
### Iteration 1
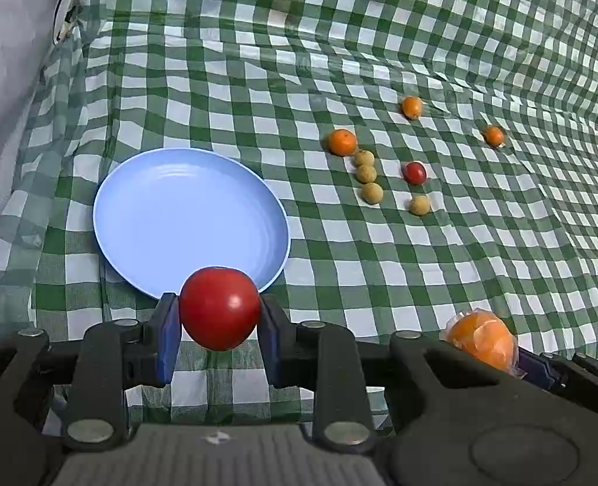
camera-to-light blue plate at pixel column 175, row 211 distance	44.1 cm
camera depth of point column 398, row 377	9.2 cm
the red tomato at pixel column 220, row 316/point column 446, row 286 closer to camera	the red tomato at pixel column 220, row 316

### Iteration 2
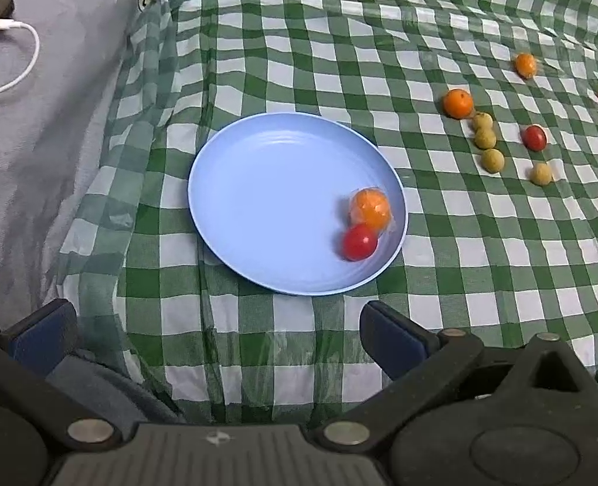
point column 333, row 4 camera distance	58.2 cm
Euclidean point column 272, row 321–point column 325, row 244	8.6 cm

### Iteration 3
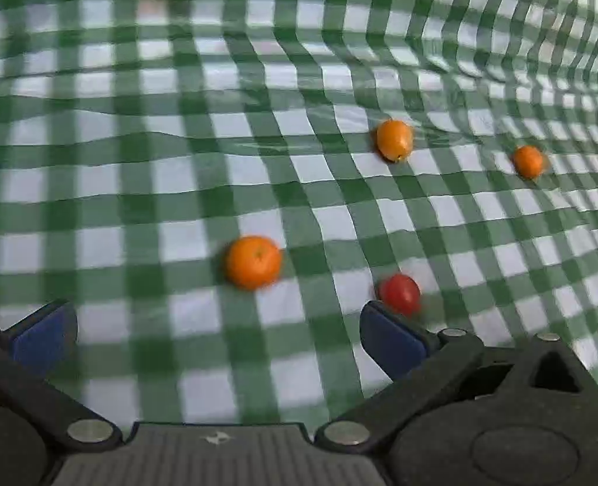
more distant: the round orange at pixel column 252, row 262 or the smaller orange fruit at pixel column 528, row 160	the smaller orange fruit
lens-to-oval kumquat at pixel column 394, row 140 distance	39.6 cm
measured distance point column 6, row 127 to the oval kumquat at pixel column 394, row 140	35.6 cm
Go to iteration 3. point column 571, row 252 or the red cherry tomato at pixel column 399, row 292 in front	the red cherry tomato at pixel column 399, row 292
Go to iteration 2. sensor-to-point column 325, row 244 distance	38.5 cm
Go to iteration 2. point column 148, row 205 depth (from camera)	36.5 cm
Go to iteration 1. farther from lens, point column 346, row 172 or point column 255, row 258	point column 346, row 172
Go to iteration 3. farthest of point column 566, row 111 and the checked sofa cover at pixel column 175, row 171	point column 566, row 111
